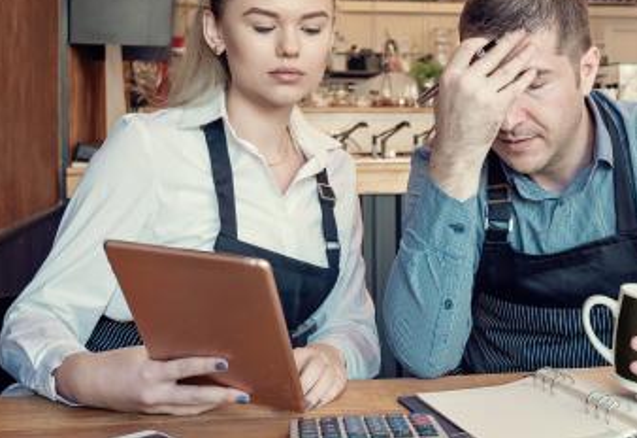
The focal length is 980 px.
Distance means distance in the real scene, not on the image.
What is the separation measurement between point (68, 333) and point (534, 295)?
711 mm

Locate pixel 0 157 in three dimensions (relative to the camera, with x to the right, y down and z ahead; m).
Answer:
(-0.78, -0.15, 2.48)

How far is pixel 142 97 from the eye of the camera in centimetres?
599

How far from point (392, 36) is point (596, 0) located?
8.26 ft

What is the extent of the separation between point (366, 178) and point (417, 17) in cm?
604

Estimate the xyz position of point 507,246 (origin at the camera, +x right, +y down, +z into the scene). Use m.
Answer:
(0.31, 0.05, 1.58)

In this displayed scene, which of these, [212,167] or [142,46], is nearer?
[212,167]

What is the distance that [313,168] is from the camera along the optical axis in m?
1.62

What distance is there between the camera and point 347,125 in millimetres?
6901

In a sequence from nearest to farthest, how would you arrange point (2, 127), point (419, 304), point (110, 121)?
point (419, 304) < point (2, 127) < point (110, 121)

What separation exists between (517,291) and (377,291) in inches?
72.7

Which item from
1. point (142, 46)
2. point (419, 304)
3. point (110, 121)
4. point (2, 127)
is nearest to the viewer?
point (419, 304)

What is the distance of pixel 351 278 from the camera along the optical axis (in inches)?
64.2

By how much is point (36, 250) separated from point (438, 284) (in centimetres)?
184

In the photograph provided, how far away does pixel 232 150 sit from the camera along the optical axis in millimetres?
1623

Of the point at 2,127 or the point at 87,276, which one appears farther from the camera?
the point at 2,127

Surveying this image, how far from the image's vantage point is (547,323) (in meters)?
1.57

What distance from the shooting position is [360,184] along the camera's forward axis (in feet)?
11.1

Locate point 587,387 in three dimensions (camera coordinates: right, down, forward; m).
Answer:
(0.33, 0.21, 1.18)

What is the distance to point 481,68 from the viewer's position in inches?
51.7

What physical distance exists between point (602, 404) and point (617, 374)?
0.07 meters

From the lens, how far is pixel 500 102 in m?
1.31
